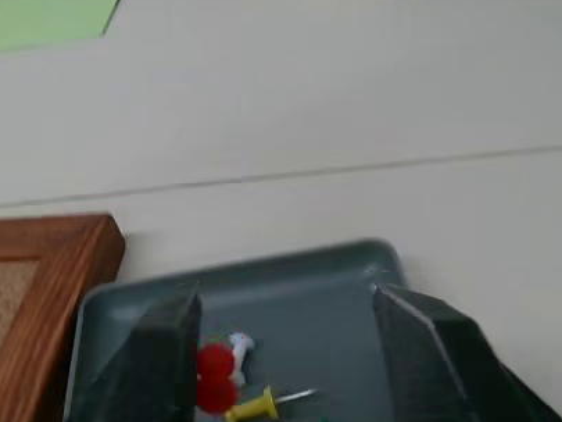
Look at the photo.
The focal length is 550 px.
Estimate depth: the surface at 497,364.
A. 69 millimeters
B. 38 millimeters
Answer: A
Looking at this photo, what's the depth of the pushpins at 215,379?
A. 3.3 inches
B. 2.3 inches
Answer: A
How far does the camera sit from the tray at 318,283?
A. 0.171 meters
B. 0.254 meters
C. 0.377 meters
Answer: A
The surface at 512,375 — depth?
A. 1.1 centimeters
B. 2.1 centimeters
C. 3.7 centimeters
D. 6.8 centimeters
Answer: D
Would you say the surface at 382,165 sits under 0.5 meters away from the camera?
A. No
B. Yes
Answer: B
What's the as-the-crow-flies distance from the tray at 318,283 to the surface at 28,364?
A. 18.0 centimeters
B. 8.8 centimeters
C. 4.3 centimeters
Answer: B
